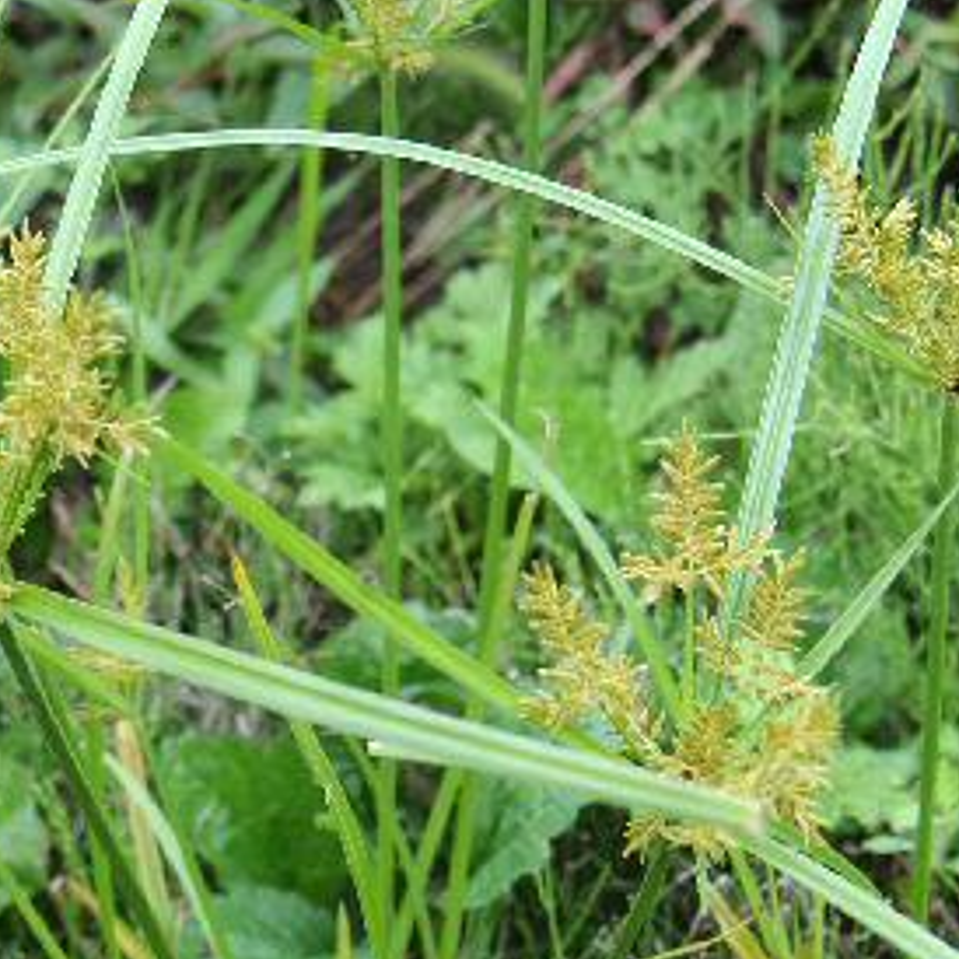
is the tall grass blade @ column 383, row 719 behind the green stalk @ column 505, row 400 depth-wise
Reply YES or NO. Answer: NO
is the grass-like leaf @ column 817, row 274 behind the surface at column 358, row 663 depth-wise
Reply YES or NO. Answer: NO
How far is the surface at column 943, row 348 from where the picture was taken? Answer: 61.6 cm
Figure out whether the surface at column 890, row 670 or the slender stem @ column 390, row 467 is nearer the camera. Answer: The slender stem @ column 390, row 467
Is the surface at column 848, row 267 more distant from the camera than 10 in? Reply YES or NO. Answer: YES
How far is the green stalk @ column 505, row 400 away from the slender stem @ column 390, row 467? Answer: 3.8 cm
